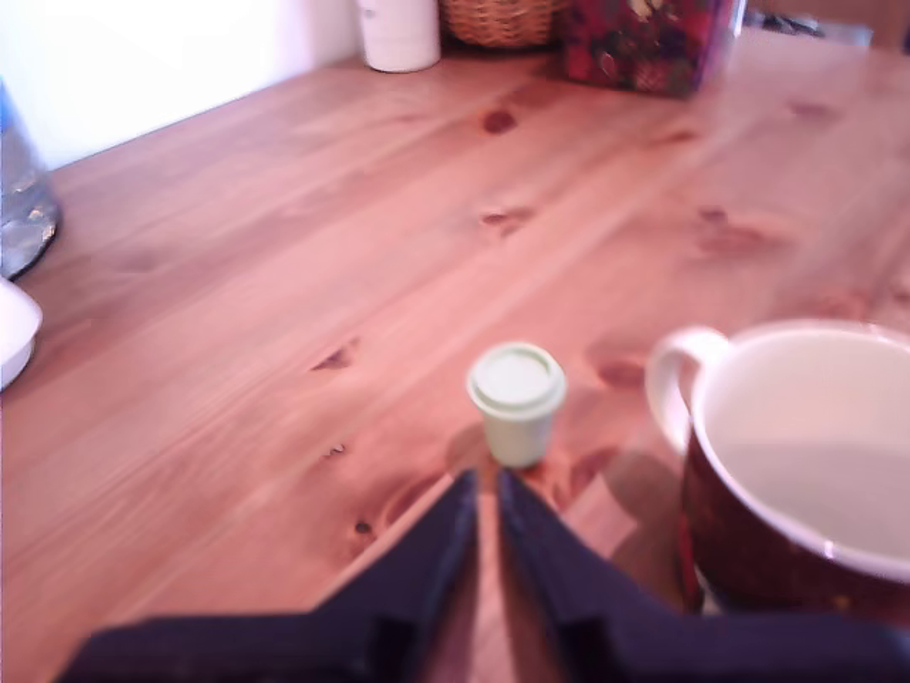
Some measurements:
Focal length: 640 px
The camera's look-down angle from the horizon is 42°.
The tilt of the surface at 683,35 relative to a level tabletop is 89°.
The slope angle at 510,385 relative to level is 1°.
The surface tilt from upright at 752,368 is 14°.
